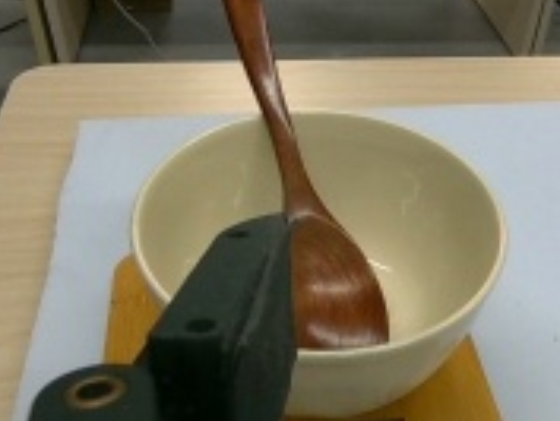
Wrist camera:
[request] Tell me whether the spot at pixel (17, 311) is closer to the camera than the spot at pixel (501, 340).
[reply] No.
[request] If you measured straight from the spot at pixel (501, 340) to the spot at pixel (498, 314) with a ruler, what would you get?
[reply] 14 millimeters.
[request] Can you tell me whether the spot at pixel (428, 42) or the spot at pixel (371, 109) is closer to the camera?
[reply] The spot at pixel (371, 109).
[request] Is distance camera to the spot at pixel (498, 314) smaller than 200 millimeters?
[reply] No.
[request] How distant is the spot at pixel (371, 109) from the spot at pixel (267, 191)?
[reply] 147 millimeters.
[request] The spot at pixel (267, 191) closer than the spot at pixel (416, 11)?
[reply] Yes.
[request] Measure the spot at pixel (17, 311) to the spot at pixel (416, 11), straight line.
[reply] 1934 millimeters.
